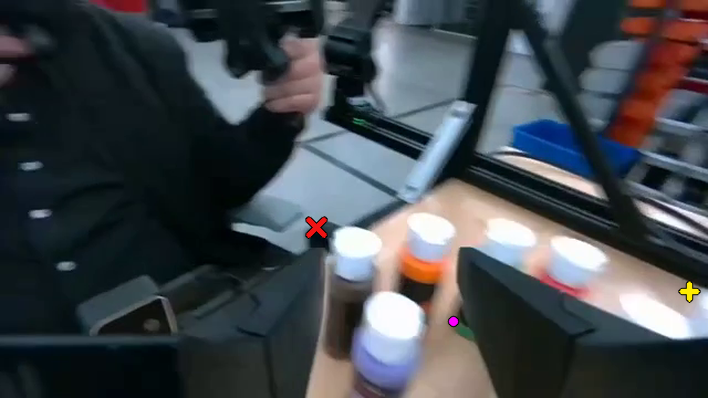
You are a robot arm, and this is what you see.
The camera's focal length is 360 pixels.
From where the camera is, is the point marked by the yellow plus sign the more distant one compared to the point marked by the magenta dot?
yep
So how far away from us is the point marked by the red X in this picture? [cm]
Roughly 38.1 cm.
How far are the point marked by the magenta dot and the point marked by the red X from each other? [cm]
That's roughly 16.4 cm.
